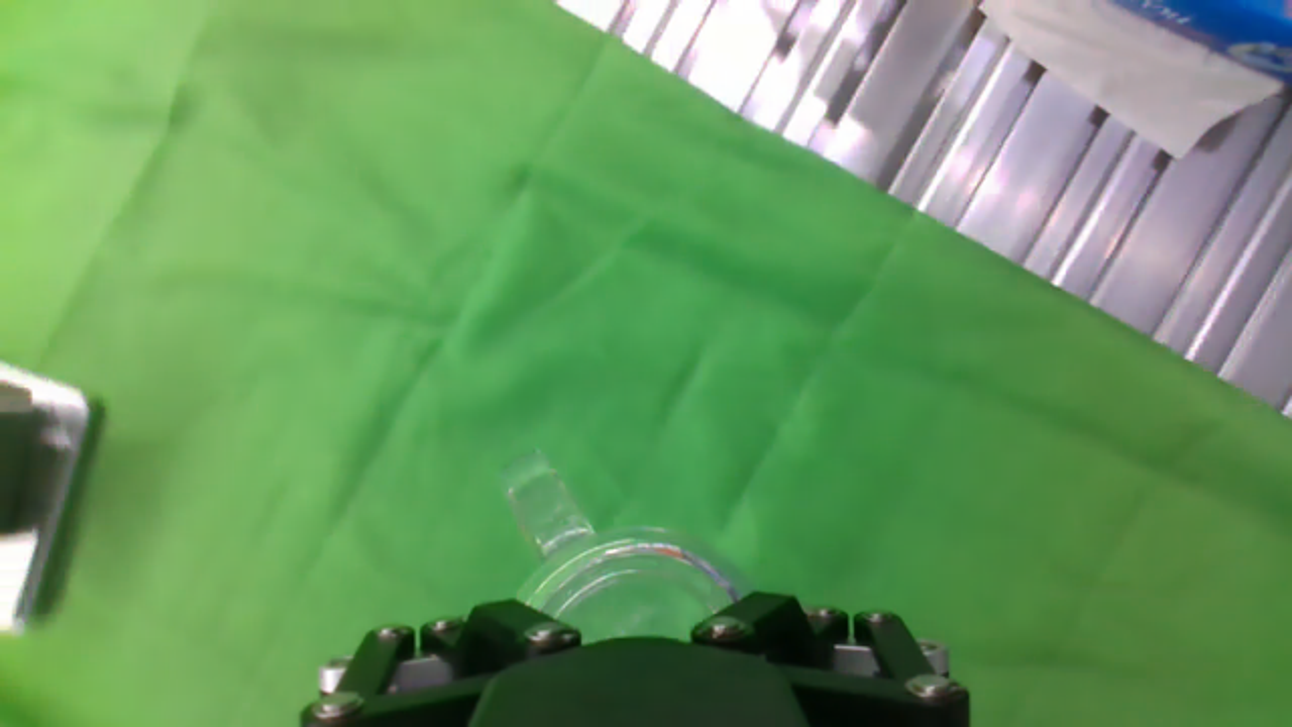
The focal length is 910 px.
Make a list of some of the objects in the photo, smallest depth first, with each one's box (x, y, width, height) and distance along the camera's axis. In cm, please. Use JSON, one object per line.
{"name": "white tissue", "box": [983, 0, 299, 158], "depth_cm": 45.4}
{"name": "green cloth", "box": [0, 0, 1292, 727], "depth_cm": 47.8}

